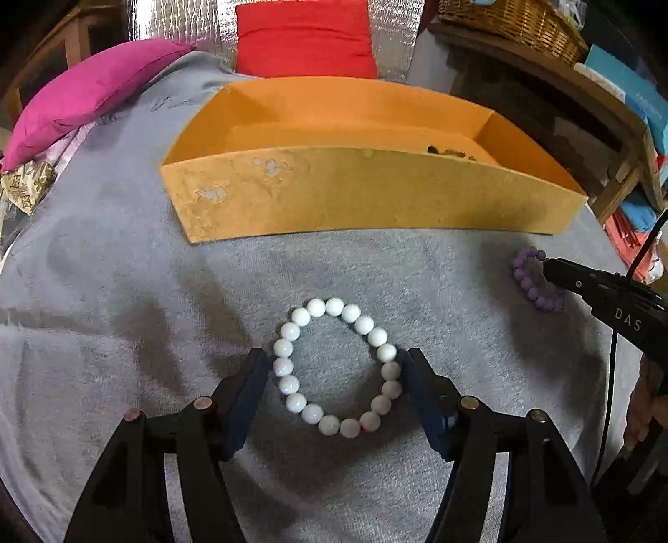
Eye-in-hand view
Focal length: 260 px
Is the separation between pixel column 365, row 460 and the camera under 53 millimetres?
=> No.
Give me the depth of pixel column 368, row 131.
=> 259 millimetres from the camera.
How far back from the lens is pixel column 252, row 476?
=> It's about 88 millimetres away.
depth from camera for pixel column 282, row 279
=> It's 145 millimetres away.
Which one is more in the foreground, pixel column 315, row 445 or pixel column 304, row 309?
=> Pixel column 315, row 445 is nearer.
